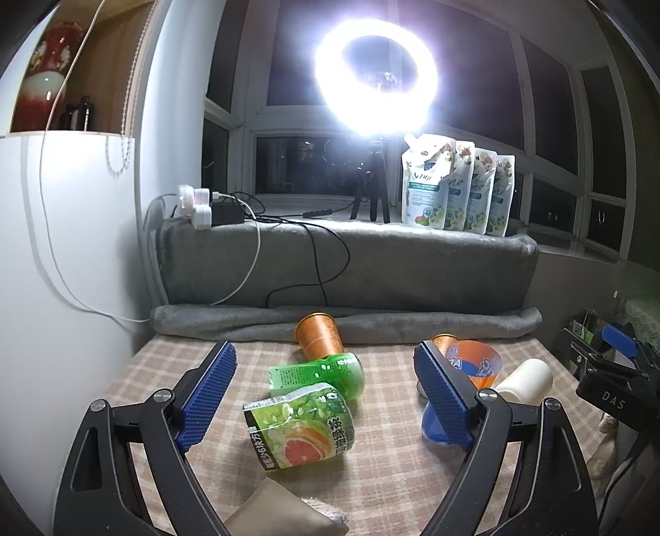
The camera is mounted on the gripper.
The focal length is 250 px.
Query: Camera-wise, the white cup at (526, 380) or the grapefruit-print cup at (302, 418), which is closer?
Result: The grapefruit-print cup.
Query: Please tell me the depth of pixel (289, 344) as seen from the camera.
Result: 430 mm.
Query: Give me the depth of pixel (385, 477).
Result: 200 mm.
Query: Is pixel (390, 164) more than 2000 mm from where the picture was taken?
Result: Nope.
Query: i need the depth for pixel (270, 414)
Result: 204 mm.
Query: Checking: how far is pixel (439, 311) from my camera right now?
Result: 477 mm.
